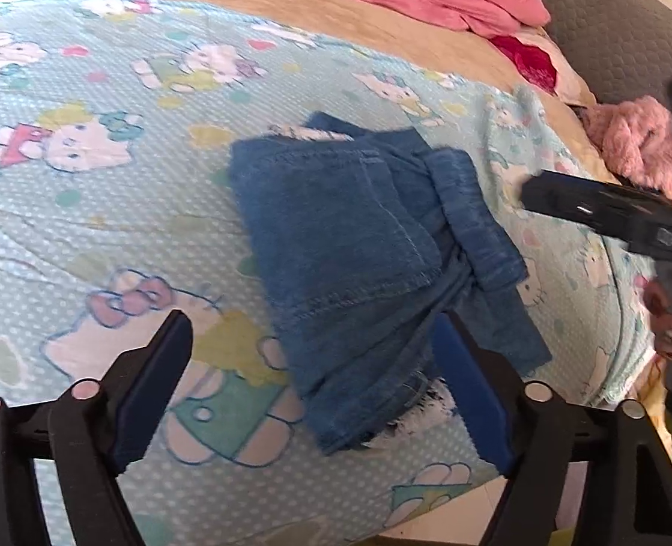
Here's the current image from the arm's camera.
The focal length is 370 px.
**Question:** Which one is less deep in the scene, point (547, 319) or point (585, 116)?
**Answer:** point (547, 319)

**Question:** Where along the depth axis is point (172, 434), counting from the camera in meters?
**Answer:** 0.146

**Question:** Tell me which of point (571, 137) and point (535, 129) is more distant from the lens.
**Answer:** point (571, 137)

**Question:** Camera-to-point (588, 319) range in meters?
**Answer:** 0.307

